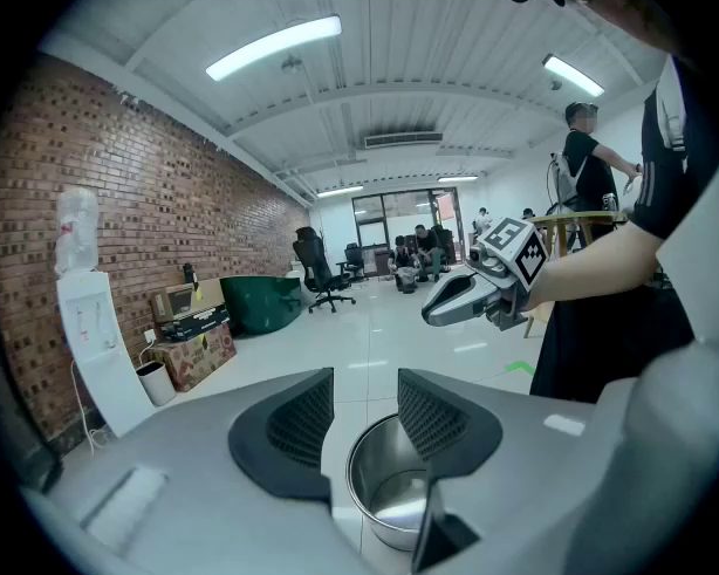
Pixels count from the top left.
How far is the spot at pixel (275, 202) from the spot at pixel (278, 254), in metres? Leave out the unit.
1.08
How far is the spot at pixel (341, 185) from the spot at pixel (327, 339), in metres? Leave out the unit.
4.26
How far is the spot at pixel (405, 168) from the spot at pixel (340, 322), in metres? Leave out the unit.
3.99
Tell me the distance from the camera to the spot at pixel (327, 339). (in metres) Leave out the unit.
1.49
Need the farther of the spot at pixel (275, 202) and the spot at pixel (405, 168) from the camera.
spot at pixel (405, 168)
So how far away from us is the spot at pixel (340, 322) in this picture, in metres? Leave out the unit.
1.87
